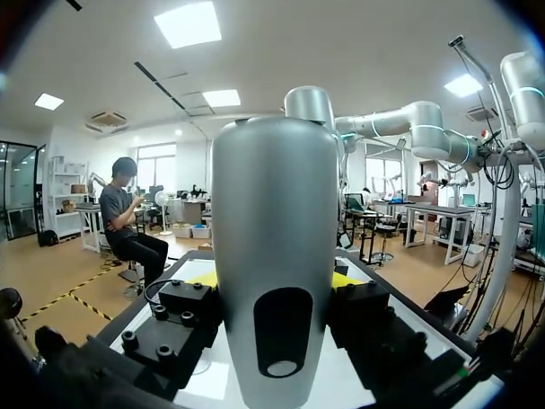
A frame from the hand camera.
If I'm looking through this camera, how far away is the surface at <260, 271> (cm)? A rough figure will do.
=> around 7 cm
Estimate the distance from the camera to the surface at <364, 126>. Report lengths in cm. A rough figure will do.
=> around 62 cm
Give the depth of the surface at <176, 163> relative to the camera. Report lengths in cm. A rough figure will do.
=> around 511 cm
distance from camera to the surface at <329, 250> (cm)? A rough figure will do.
=> around 8 cm
What distance is the surface at <188, 233> from the camera at (cm)? A rough figure will do.
=> around 361 cm
How far away does the surface at <374, 202> sit from the point where this was shot (cm)? A rough figure will do.
=> around 402 cm
What distance is the surface at <360, 208> from the camera at (cm)? A rough figure will do.
=> around 233 cm
